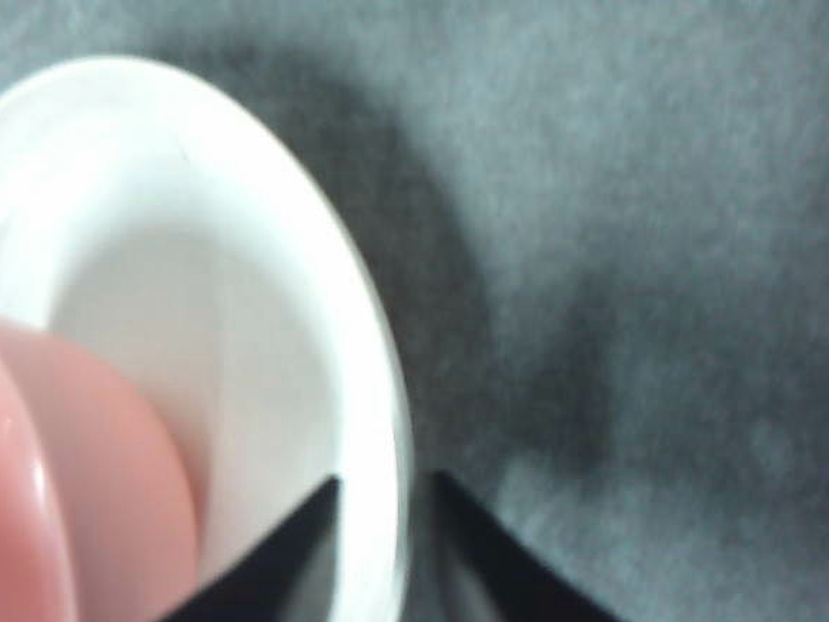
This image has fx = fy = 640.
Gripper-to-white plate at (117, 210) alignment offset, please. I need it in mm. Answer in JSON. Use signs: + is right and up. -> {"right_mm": -70, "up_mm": 43}
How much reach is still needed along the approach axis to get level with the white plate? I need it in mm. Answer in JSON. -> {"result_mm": 65}
